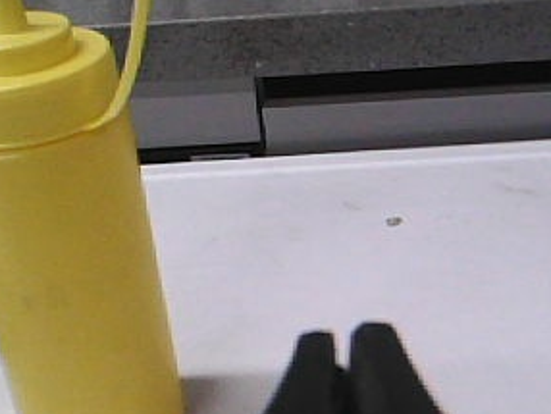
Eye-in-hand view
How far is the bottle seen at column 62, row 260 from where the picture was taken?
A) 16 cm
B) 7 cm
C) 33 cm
C
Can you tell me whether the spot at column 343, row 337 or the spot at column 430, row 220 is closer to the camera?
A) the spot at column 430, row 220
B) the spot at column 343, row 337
B
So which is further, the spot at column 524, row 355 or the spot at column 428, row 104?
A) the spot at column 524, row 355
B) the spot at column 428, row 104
B
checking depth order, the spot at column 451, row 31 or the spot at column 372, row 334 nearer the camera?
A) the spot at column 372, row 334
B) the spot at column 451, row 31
A
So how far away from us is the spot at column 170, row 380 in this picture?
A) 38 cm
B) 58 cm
A
